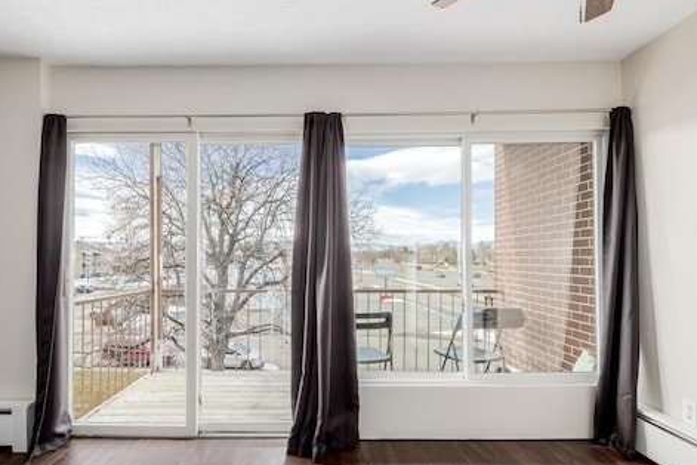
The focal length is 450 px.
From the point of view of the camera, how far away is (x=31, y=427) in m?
2.60

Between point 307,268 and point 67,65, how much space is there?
212cm

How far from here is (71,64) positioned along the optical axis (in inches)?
114

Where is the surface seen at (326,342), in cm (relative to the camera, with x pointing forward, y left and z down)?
(278, 15, 69)

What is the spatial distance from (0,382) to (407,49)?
3.38 meters

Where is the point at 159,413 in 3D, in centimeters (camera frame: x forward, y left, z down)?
(298, 134, 128)

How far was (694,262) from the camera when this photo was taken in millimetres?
2659

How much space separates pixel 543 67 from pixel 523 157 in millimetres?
594

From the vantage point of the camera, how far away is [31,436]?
8.50ft

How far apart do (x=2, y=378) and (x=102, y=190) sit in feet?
4.59

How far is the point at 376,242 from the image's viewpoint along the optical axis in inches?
126

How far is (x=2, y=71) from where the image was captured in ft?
9.13

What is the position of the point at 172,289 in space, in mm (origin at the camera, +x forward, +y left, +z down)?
(2992, 1225, 396)

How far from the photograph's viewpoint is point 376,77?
311 centimetres

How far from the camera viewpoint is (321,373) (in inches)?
109

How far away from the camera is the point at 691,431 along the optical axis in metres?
2.57

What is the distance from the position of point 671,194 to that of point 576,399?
138cm

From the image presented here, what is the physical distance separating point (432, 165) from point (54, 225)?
2562mm
